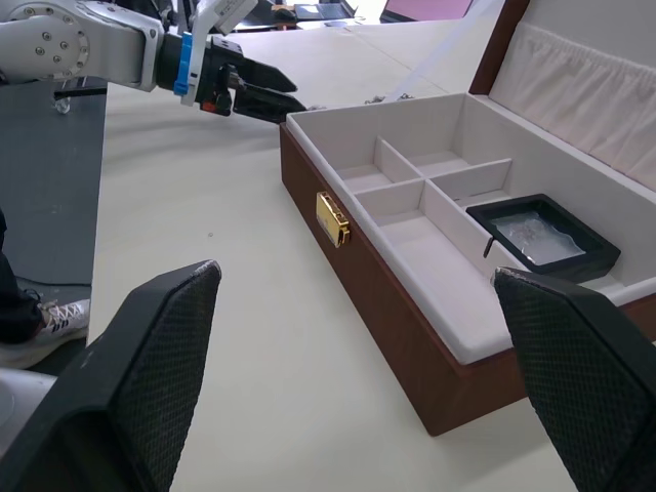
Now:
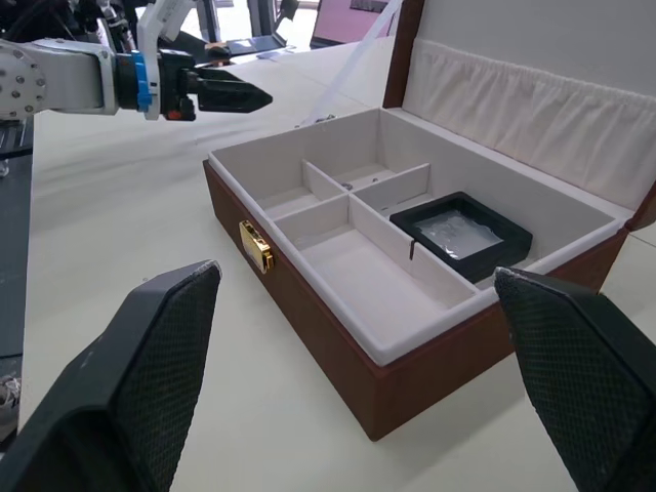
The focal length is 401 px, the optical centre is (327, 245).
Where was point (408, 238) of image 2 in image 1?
[487, 234]
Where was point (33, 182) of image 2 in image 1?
[106, 123]
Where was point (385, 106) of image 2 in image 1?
[472, 91]
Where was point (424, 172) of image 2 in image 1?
[504, 168]
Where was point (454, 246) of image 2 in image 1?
[532, 250]
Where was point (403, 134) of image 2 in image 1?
[487, 124]
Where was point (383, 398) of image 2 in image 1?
[457, 397]
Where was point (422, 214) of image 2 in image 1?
[500, 212]
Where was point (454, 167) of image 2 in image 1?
[541, 167]
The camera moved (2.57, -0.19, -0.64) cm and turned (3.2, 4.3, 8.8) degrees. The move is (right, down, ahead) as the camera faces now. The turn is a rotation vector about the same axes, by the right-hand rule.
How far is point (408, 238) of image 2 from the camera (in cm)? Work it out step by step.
In image 1: (487, 234)
Lens distortion: small
Without the rotation = (487, 234) rotated by (-3.2, -4.3, -8.8) degrees = (451, 235)
Parallax in x = 451 - 408 = 43 px
Pixels from centre = 451 - 327 = 124 px
Depth = (focal length * move right - pixels from centre * move ahead) / parallax = (401 * 2.57 - 124 * (-0.64)) / 43 = (1030.57 - (-79.36)) / 43 = 1109.93 / 43 = 25.8 cm
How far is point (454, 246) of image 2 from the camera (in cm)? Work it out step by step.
In image 1: (532, 250)
Lens distortion: small
Without the rotation = (532, 250) rotated by (-3.2, -4.3, -8.8) degrees = (496, 244)
Parallax in x = 496 - 454 = 42 px
Pixels from centre = 496 - 327 = 169 px
Depth = (focal length * move right - pixels from centre * move ahead) / parallax = (401 * 2.57 - 169 * (-0.64)) / 42 = (1030.57 - (-108.16)) / 42 = 1138.73 / 42 = 27.1 cm
